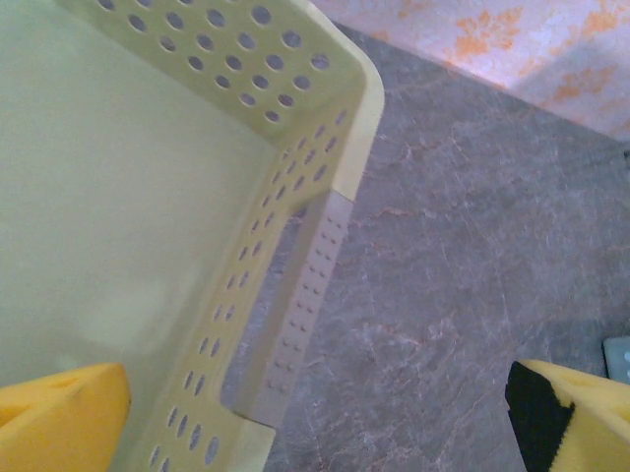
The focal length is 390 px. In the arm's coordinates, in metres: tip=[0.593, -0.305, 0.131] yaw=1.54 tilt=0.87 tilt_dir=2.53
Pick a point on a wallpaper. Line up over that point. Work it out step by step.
Wallpaper: pixel (556, 53)
Going straight down, the gripper lands at: (271, 372)
Offset right in the image ≈ 0.272 m
Offset up in the image ≈ 0.237 m
Image right, in the arm's axes = (cos(yaw), sin(yaw)) = (cos(1.54), sin(1.54)) = (0.031, 1.000)
Image up, in the arm's axes = (-sin(yaw), cos(yaw)) = (-1.000, 0.031)
Move = offset right × image right + offset up × image up = 0.272 × (0.031, 1.000) + 0.237 × (-1.000, 0.031) = (-0.229, 0.279) m
Goal = tip + move = (0.593, -0.305) + (-0.229, 0.279) = (0.364, -0.026) m
Length of the move = √((-0.229)² + 0.279²) = 0.361 m
Lined up before moving (within 0.02 m)? 0.361 ≥ 0.02, so no
